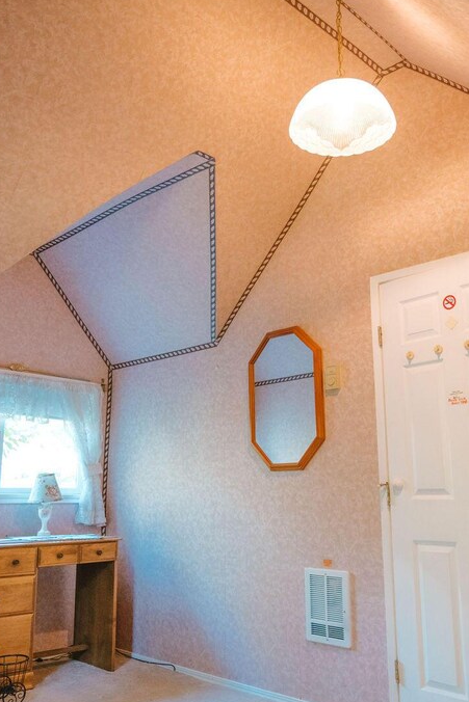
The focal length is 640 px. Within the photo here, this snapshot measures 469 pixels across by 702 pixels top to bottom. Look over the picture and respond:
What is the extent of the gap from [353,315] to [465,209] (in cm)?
79

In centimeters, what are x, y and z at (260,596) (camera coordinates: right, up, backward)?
(15, -140, -367)

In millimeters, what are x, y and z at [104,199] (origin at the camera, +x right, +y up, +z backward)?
(-644, 751, -3169)

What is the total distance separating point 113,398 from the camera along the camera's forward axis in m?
4.96

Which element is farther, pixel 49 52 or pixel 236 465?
pixel 236 465

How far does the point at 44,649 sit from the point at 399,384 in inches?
120

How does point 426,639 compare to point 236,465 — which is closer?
point 426,639

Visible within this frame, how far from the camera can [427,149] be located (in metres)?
3.22

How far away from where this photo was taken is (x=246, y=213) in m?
3.72

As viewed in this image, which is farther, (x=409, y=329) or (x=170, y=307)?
(x=170, y=307)

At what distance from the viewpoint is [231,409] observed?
405 centimetres

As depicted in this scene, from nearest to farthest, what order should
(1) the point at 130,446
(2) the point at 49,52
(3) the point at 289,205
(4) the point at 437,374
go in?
(2) the point at 49,52
(4) the point at 437,374
(3) the point at 289,205
(1) the point at 130,446

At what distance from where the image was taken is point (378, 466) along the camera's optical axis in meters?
3.23

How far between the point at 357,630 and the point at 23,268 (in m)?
3.25

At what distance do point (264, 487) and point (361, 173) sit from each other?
1868 millimetres

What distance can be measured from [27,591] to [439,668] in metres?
2.29

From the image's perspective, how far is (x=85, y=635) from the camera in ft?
14.0

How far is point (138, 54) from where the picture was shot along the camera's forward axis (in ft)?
8.86

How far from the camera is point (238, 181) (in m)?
3.56

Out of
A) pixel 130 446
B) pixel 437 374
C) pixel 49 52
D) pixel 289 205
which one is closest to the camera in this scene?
pixel 49 52

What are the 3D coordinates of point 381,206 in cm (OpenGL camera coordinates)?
(79, 78, -342)

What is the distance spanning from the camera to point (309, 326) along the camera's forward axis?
367 centimetres

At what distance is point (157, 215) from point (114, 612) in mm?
2495
